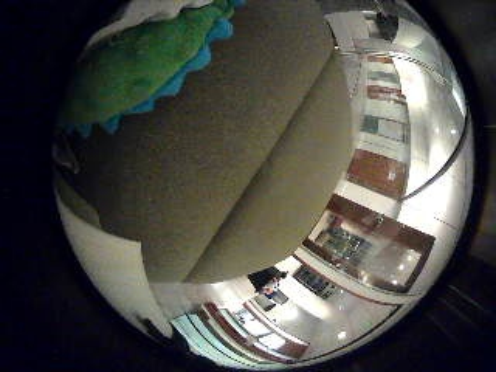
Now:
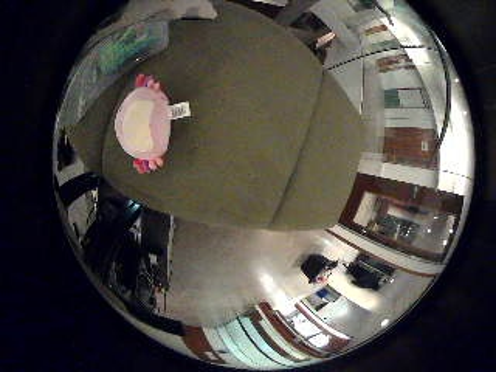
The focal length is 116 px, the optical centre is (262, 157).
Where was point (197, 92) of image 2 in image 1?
out of view
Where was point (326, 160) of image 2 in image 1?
[302, 188]
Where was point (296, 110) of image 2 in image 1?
[273, 67]
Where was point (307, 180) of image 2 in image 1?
[260, 226]
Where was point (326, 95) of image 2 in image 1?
[331, 79]
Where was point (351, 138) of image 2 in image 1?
[338, 156]
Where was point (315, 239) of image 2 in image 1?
hidden
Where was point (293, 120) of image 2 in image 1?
[258, 84]
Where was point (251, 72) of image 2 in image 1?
out of view
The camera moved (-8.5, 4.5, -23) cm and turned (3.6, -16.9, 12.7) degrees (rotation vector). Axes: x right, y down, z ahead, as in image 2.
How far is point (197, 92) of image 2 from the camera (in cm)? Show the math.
Same point in image 1: out of view, so can't triangulate
Depth ≈ 21.7 cm
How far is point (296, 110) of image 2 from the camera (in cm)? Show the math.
Same point in image 1: (273, 67)
Lens distortion: too large to triangulate
Depth ≈ 34.7 cm
